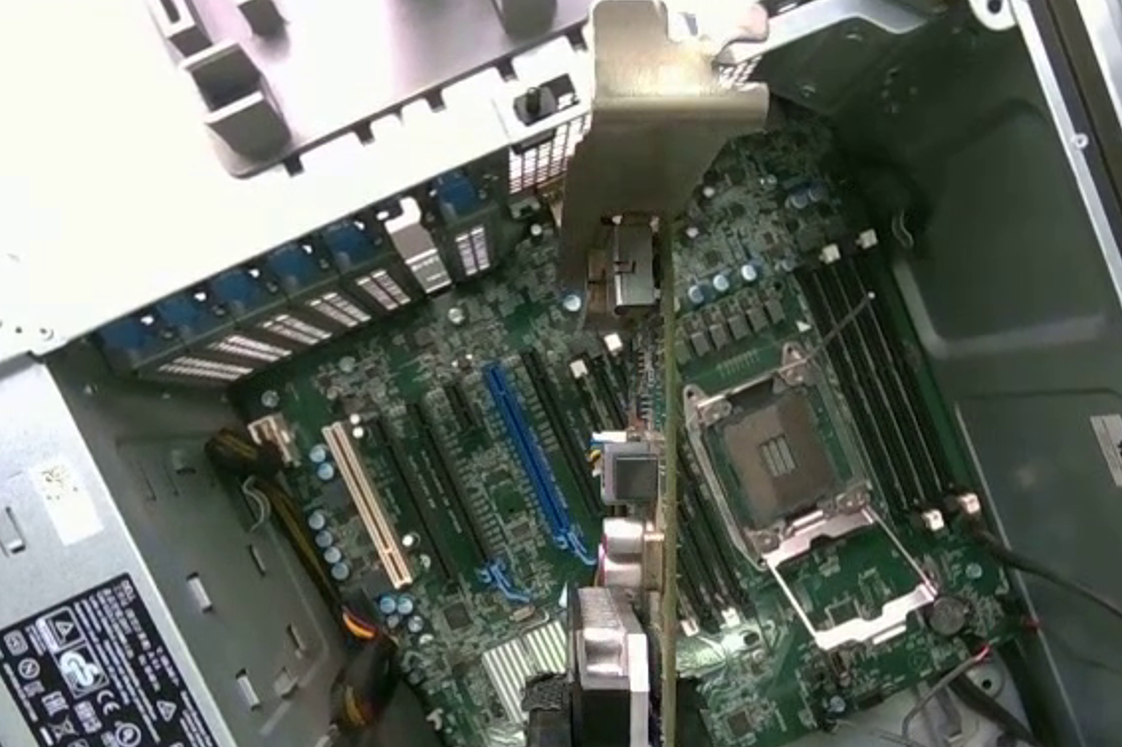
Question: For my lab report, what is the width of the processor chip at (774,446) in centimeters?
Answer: 4.9

